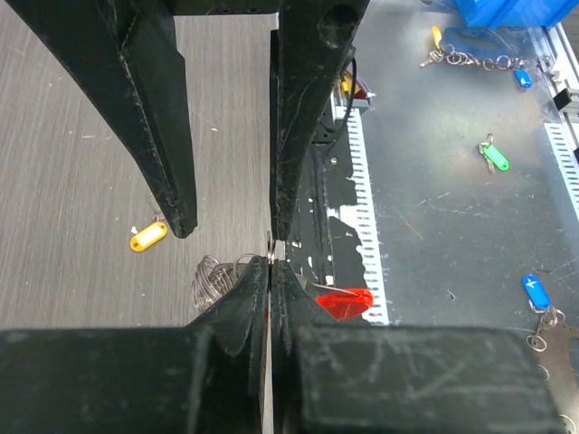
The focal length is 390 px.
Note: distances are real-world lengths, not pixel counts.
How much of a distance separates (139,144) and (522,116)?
748 mm

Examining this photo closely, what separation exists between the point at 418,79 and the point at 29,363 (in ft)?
2.415

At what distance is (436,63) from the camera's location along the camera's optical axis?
0.704m

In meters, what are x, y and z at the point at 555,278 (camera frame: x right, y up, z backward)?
(0.379, -0.089, -0.568)

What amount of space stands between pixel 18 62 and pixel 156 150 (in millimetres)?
596

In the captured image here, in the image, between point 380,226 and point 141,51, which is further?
point 380,226

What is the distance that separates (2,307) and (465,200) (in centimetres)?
62.2

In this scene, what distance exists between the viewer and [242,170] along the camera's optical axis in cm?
54.5

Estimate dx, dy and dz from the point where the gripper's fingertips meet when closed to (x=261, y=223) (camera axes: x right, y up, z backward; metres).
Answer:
(-0.030, 0.010, -0.369)

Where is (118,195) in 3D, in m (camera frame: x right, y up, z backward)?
(-0.221, 0.027, -0.496)

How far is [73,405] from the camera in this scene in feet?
0.098

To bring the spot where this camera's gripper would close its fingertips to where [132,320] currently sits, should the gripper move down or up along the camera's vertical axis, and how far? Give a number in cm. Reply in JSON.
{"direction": "down", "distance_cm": 10.0}

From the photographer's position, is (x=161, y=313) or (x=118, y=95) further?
(x=161, y=313)

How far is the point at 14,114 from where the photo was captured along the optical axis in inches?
20.17

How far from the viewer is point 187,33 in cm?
62.6

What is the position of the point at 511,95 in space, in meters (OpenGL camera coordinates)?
(0.393, 0.216, -0.705)

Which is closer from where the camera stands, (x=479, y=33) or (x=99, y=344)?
(x=99, y=344)

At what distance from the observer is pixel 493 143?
2.136 ft

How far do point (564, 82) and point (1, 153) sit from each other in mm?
936

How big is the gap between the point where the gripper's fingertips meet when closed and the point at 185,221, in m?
0.036

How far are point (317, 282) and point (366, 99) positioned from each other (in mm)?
317

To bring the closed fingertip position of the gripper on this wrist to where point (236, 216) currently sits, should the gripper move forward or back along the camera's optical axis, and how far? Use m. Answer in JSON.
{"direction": "forward", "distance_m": 0.367}

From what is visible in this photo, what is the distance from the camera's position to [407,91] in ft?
2.175

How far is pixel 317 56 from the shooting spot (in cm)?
9.1

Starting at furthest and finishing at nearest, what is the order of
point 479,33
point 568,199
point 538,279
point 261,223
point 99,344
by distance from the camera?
point 479,33
point 568,199
point 538,279
point 261,223
point 99,344

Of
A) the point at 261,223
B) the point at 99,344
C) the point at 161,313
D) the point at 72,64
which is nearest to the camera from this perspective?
the point at 99,344

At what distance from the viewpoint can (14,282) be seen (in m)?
0.431
